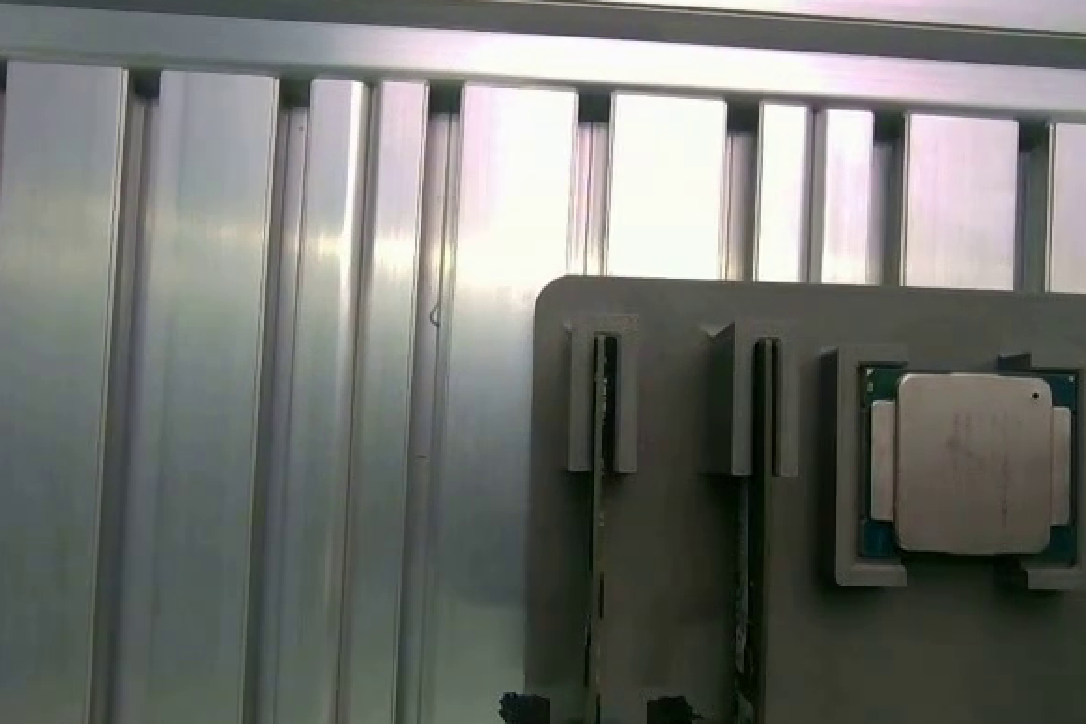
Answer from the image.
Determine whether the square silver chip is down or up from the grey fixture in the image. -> Up
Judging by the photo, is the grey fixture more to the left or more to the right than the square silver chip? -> Left
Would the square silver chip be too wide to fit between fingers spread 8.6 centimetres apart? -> No
